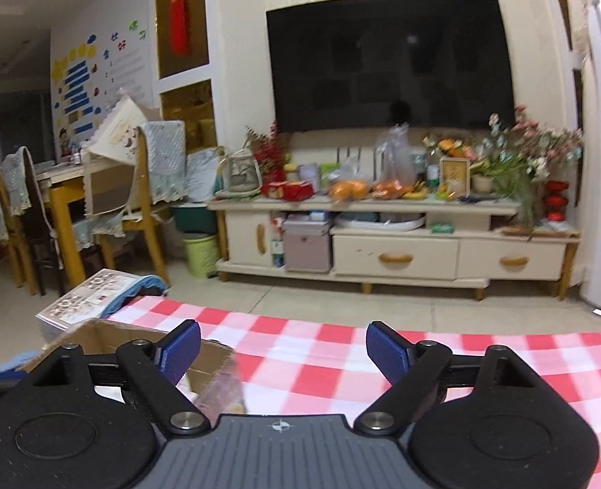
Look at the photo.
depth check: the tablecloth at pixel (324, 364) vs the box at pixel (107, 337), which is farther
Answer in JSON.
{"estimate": "tablecloth"}
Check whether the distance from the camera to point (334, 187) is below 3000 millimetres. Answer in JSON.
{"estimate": true}
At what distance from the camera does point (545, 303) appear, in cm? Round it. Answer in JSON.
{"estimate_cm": 111}
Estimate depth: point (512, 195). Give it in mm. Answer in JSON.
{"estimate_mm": 1163}
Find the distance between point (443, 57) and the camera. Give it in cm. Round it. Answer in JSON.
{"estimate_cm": 117}
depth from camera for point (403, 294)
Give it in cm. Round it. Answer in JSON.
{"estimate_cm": 136}
